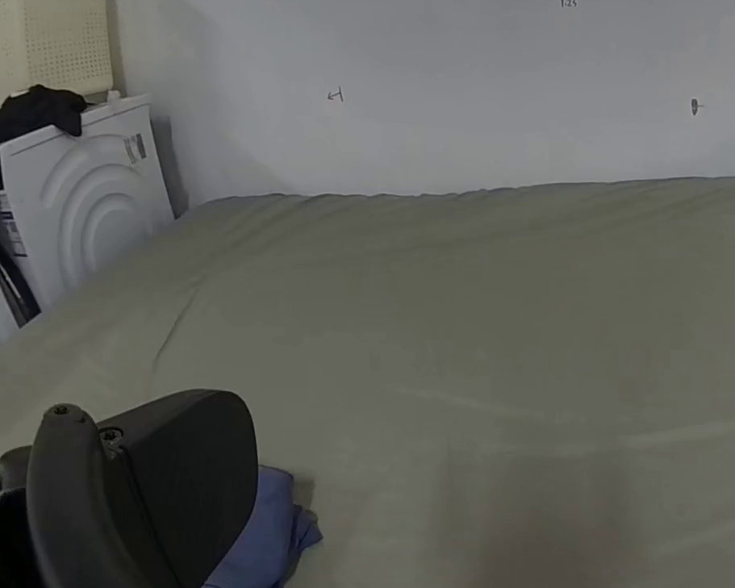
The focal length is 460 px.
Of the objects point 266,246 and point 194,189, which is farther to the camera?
point 194,189

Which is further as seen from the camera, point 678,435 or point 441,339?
point 441,339

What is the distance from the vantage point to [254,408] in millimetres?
589

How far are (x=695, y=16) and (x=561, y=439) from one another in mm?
1069

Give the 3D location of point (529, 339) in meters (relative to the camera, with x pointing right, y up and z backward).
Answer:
(0.208, -0.066, -0.584)

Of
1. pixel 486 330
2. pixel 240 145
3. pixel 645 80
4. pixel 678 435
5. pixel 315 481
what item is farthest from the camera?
pixel 240 145

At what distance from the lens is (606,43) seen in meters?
0.888

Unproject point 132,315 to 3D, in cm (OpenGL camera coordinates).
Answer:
(-44.5, -6.3, -82.7)

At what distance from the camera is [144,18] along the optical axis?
1.271 meters

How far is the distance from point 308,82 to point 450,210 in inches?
22.45

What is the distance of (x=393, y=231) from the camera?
96.6 cm

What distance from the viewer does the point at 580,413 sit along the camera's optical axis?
0.461m

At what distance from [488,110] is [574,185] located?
301 mm

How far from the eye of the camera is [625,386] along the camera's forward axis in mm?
469

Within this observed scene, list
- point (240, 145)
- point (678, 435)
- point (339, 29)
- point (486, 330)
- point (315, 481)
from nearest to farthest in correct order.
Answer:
point (678, 435), point (315, 481), point (486, 330), point (339, 29), point (240, 145)

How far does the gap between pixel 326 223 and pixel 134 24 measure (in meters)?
1.037

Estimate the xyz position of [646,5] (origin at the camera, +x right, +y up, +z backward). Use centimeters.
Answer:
(65.1, 69.0, -80.0)

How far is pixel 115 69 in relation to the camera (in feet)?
4.543

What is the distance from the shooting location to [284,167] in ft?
4.478

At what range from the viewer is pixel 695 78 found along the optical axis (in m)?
0.851

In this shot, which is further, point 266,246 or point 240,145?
point 240,145

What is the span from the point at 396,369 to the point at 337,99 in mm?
874

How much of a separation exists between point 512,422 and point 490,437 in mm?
32
